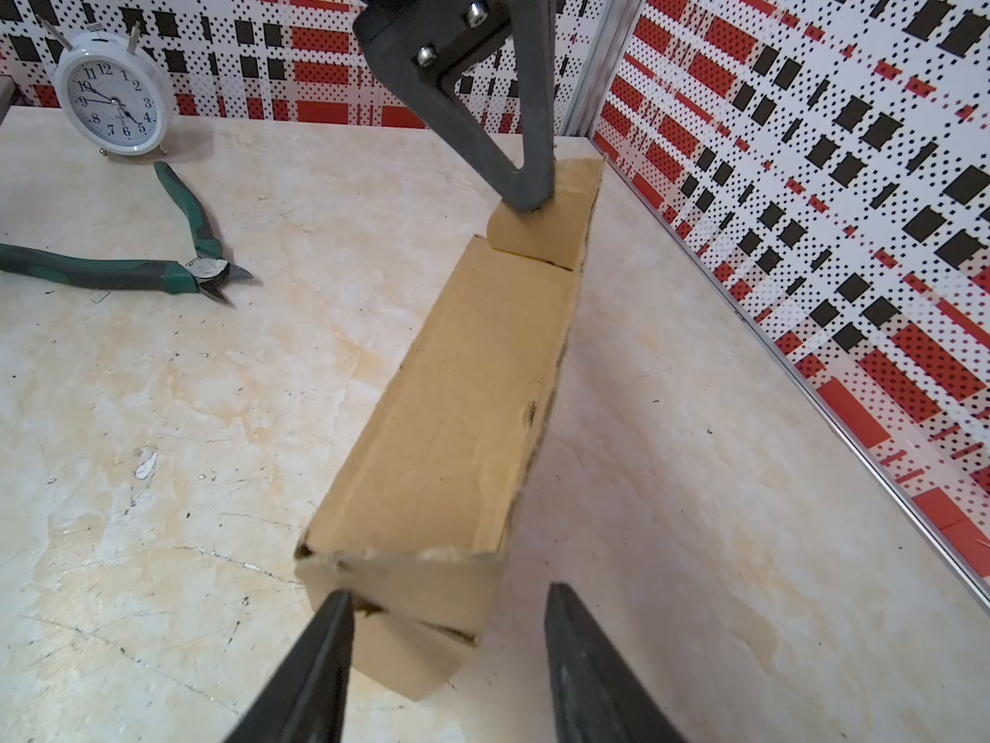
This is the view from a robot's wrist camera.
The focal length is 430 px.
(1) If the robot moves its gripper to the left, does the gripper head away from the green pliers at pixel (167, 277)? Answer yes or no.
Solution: No.
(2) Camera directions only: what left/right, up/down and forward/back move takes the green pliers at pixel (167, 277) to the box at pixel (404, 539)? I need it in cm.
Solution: 20.1cm right / 11.1cm down / 20.9cm back.
